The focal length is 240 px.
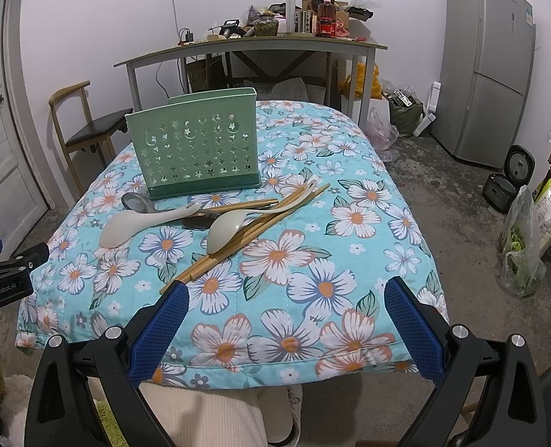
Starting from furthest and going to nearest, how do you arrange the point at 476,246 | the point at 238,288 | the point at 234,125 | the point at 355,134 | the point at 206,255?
the point at 476,246
the point at 355,134
the point at 234,125
the point at 206,255
the point at 238,288

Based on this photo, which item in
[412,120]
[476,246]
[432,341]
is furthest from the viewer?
[412,120]

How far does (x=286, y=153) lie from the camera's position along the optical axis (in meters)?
0.427

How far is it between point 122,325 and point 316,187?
1.024 feet

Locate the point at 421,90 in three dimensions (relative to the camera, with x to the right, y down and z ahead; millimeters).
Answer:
(1364, -1242, 1717)

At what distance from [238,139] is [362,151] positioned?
0.256 meters

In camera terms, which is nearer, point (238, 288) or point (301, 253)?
point (238, 288)

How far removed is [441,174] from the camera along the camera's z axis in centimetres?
134.0

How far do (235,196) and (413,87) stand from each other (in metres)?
2.265

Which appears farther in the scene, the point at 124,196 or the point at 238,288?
the point at 124,196

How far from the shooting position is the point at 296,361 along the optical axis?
19.8 cm

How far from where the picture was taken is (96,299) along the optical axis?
0.688ft

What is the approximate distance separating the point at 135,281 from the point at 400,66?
238.2 cm

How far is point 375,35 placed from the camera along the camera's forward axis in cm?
148.2

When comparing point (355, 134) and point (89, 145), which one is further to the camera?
point (89, 145)

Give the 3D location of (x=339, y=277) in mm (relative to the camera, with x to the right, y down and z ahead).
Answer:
(65, 56, 238)

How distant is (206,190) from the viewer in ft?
1.165

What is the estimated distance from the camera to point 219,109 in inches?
11.04

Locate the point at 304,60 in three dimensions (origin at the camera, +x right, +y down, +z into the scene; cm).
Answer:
(20.6, -121.4, 149.6)

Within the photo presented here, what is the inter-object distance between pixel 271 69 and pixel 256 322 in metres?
1.916

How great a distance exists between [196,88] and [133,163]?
1420mm

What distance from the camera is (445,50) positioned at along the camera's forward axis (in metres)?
1.326

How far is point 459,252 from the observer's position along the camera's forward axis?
2.834 ft
